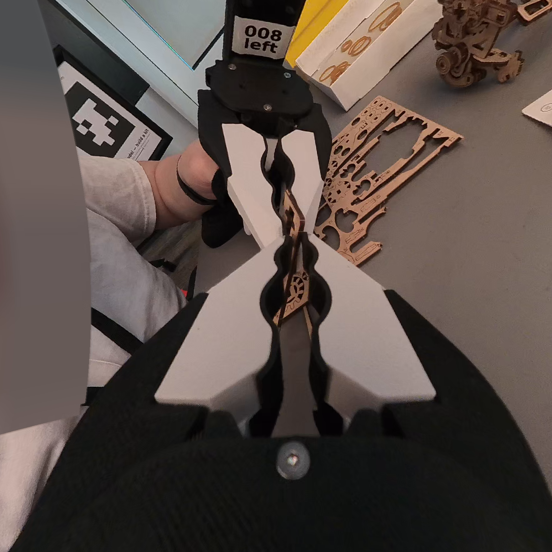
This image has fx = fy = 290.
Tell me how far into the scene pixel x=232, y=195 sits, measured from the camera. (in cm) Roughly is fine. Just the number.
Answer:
17
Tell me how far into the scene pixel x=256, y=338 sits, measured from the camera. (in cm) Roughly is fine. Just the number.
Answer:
8
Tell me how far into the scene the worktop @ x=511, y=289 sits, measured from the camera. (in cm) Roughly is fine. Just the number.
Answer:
12
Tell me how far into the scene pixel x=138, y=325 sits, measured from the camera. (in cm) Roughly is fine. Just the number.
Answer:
33
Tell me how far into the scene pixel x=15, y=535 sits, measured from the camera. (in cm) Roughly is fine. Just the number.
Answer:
21
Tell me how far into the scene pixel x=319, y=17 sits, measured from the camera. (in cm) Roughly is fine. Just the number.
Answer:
38
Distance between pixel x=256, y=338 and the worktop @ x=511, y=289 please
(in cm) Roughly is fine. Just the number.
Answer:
12
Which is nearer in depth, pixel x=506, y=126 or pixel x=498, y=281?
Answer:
pixel x=498, y=281
